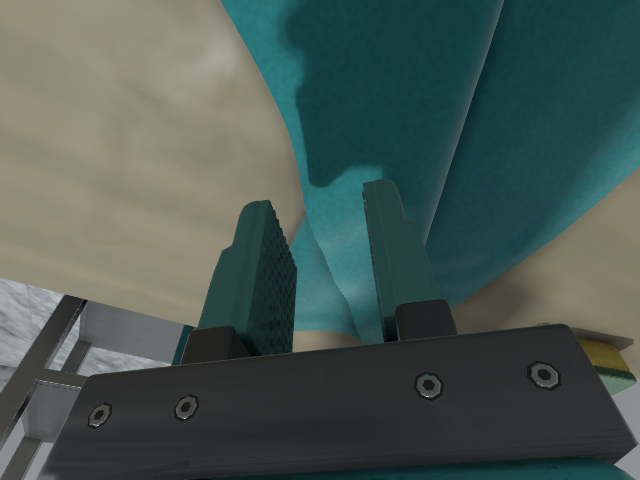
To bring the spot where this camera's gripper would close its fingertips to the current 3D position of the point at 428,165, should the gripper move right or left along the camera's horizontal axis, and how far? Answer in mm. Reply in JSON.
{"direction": "right", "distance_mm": 43}

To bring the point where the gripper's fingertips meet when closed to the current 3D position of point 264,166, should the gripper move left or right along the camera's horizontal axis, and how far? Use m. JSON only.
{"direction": "left", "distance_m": 0.030}

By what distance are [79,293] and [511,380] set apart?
0.280m

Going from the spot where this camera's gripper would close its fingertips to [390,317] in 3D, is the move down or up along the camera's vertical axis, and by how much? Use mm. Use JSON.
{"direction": "down", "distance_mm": 20}

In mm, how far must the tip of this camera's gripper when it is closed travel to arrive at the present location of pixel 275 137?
63

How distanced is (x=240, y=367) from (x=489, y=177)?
0.159 m

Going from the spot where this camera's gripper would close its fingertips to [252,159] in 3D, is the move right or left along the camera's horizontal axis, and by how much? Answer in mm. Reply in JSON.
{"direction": "left", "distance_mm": 36}

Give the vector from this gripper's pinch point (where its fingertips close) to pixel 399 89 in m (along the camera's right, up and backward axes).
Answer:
(0.028, 0.053, -0.003)

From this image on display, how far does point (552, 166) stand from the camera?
0.174m

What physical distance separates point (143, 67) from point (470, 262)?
20.1 cm

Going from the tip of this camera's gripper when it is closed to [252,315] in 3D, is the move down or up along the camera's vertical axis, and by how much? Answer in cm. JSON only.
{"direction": "down", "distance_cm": 2.2}

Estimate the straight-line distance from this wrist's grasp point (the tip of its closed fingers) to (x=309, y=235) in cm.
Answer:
6.4

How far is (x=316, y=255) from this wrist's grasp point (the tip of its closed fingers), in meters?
0.075

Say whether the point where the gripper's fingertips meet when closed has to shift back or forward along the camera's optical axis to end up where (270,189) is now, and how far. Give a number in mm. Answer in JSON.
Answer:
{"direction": "forward", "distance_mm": 58}

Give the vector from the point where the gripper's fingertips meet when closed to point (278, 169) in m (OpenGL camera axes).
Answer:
(-0.023, 0.032, -0.049)

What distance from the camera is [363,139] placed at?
0.149 metres

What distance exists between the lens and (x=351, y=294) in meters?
0.223

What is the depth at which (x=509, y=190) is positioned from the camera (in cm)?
18.4

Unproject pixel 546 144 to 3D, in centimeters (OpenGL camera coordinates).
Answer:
(10.6, 4.5, -16.6)

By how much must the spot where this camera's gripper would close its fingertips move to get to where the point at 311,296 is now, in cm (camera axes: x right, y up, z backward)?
(-0.8, -3.9, -9.7)
